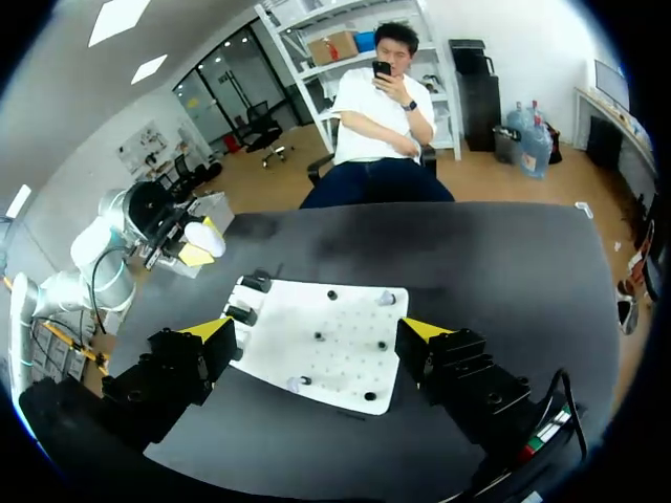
Give the 3D distance separating the point at (351, 56) and the case at (207, 239).
[A] 1.044 m [B] 1.532 m
[B] 1.532 m
Quick one: depth of the board at (346, 367)?
[A] 0.457 m [B] 0.230 m
[B] 0.230 m
Determine whether the case at (207, 239) is positioned at a distance of less than 0.1 m from the camera.
[A] No [B] Yes
[A] No
Between the board at (346, 367) and the point at (199, 154), what's the distance?
[A] 3.318 m [B] 4.821 m [C] 1.571 m [D] 2.283 m
[B] 4.821 m
How far away does the point at (199, 154) sit from the point where this was shot?
[A] 2.346 m [B] 3.795 m
[B] 3.795 m
